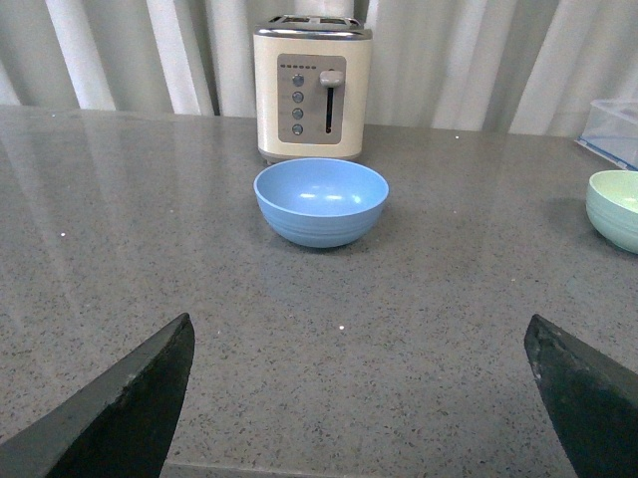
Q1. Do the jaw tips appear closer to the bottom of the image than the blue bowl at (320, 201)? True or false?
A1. True.

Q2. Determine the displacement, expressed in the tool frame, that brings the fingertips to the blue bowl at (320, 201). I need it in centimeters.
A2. The TCP reaches the blue bowl at (320, 201) after a tool-frame translation of 0.6 cm to the left, 12.0 cm down and 35.2 cm forward.

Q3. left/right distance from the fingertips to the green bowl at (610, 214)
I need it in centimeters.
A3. Centering the tool tip on the green bowl at (610, 214) calls for a sideways translation of 28.8 cm to the right.

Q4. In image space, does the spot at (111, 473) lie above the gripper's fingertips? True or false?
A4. False.

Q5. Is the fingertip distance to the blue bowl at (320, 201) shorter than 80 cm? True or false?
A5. true

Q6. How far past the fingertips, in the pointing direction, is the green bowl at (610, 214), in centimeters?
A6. Looking down the gripper's axis, the fingertips are behind the green bowl at (610, 214) by 28.3 cm.

